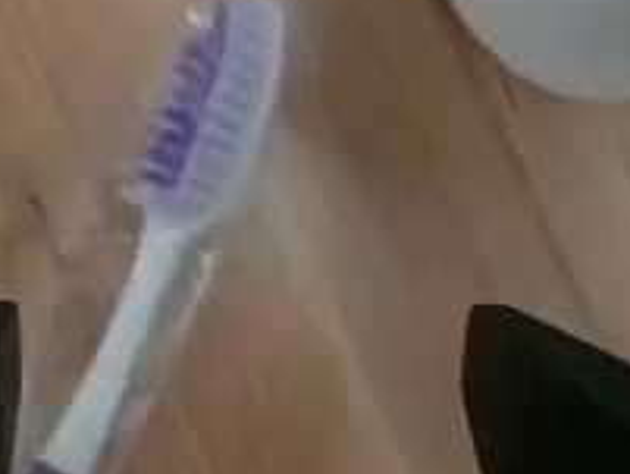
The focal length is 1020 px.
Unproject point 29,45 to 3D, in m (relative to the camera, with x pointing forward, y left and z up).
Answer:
(0.141, 0.041, 0.027)

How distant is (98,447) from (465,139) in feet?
0.23

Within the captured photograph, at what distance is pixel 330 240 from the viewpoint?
0.487 feet

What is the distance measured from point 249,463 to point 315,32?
0.204 ft

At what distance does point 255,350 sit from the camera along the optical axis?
0.477 feet

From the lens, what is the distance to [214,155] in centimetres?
13.6

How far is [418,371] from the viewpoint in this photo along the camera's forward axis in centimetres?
15.0

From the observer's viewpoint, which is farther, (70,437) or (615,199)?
(615,199)

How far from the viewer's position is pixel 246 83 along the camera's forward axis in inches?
5.48

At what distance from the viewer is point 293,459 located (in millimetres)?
146

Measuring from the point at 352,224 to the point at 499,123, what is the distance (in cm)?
2.7

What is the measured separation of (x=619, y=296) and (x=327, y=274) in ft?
0.14

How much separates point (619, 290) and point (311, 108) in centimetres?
5.2

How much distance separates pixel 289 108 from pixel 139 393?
1.81 inches

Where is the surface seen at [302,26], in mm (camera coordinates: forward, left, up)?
(149, 2, 31)

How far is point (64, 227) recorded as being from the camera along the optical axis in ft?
0.46

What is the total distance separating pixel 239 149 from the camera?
0.14m

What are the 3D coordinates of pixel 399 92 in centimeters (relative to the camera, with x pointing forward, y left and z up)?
(15.2, -1.2, 2.1)

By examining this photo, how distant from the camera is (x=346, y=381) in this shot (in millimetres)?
148
